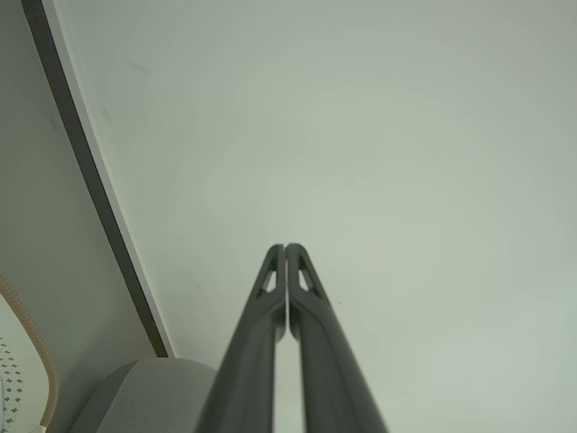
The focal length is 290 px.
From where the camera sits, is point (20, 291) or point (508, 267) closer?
point (20, 291)

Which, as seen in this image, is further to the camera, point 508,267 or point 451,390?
point 451,390

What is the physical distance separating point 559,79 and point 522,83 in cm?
6.8

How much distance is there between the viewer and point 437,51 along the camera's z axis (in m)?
0.534

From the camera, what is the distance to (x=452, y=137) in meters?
0.597

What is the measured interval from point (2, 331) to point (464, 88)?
83.0 centimetres

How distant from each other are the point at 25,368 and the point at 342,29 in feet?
2.402

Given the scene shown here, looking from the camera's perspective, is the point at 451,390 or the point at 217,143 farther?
the point at 451,390

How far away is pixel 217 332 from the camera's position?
2.859 feet

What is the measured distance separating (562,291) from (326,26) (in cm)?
86.1

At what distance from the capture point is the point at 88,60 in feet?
1.817

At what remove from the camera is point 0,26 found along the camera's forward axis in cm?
46.7

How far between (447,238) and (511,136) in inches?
9.73

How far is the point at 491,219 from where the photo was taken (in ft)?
2.188

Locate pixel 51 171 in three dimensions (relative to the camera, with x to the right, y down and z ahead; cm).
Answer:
(-48.1, -9.3, 57.0)

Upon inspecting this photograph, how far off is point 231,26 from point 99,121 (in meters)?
0.336

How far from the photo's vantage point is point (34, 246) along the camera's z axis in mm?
519

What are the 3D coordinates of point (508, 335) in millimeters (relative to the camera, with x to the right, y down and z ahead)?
(634, 344, 822)

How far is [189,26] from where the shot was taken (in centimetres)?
52.8

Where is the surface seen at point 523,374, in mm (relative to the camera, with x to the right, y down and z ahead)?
(750, 503, 895)

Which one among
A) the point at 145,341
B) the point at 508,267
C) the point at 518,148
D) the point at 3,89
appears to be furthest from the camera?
the point at 145,341

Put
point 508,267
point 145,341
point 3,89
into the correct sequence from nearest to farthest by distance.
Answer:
point 3,89 < point 508,267 < point 145,341

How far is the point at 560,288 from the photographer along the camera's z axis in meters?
0.736
